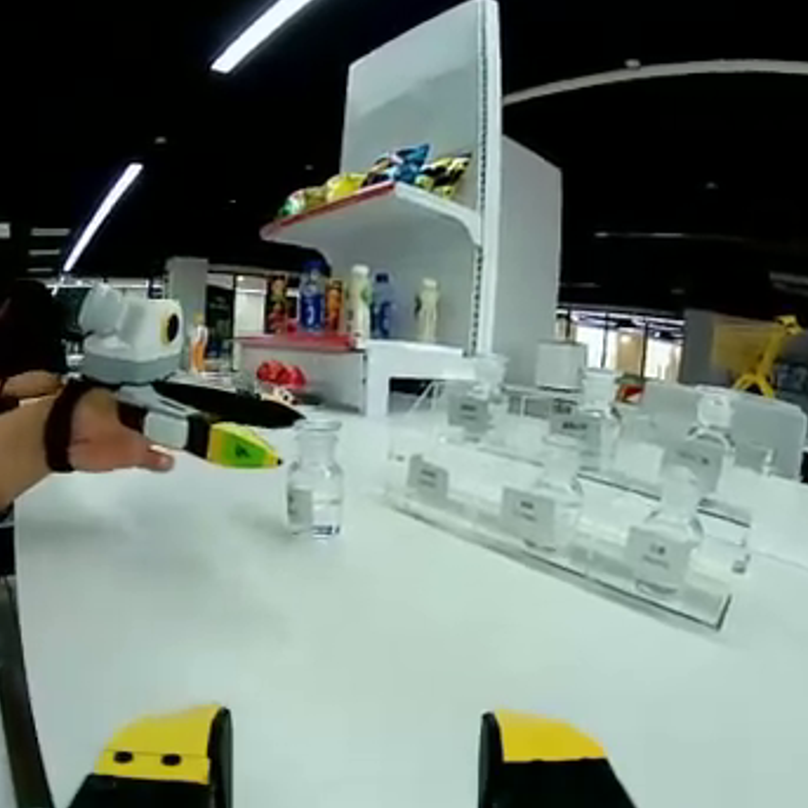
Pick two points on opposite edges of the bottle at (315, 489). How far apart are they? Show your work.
Physical size ≈ 9.1 cm
Opposite edges: (315, 420), (315, 535)
Size in pixels = 535 − 420 = 115 px
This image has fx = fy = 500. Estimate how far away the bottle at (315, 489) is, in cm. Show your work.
Distance from the camera = focal length × physical size / size in pixels = 500 × 9.1 / 115 = 39.6 cm
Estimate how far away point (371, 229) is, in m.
1.278
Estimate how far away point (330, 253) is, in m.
1.572
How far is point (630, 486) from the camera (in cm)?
34.3
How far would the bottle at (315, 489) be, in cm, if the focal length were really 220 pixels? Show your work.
Distance from the camera = focal length × physical size / size in pixels = 220 × 9.1 / 115 = 17.4 cm
